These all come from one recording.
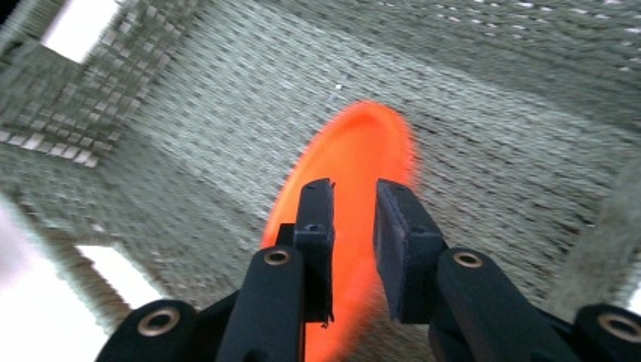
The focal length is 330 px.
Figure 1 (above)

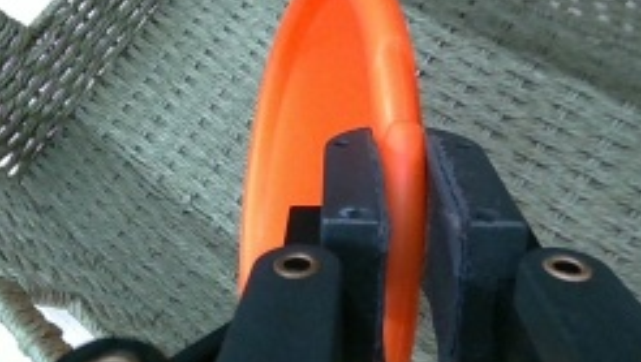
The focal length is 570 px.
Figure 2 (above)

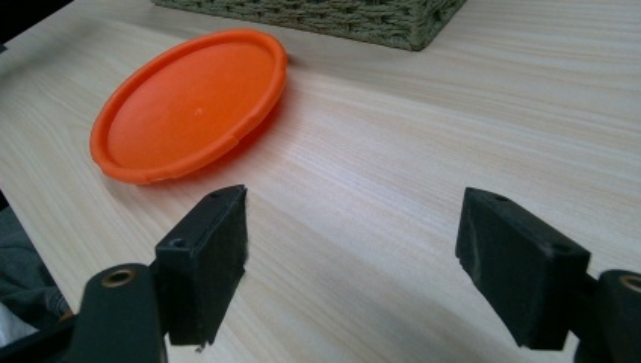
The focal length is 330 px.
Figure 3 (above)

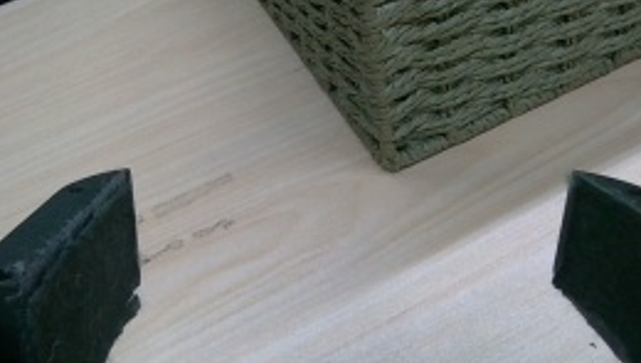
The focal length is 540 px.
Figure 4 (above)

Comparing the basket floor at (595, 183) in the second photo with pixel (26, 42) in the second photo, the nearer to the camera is the basket floor at (595, 183) in the second photo.
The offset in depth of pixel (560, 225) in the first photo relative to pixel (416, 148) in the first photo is -4.0 cm.
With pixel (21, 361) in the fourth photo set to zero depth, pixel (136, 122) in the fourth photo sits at 23.0 cm.
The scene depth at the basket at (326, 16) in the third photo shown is 25.0 cm.
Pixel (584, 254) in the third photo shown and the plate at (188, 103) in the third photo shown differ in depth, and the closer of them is pixel (584, 254) in the third photo shown.
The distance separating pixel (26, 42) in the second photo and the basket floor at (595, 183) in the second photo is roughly 31.5 cm.
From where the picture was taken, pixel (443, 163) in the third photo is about 16.7 cm away.
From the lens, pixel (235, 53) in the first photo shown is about 30.8 cm away.
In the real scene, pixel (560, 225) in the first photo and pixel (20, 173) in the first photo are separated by 34.9 cm, point to point.
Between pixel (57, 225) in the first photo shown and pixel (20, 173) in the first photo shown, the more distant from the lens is pixel (20, 173) in the first photo shown.
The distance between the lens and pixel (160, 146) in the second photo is 34.9 cm.
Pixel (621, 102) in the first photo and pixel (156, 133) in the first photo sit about 35.9 cm from each other.
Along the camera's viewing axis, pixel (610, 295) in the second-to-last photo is 5.8 cm out.
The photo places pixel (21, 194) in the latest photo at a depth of 27.8 cm.
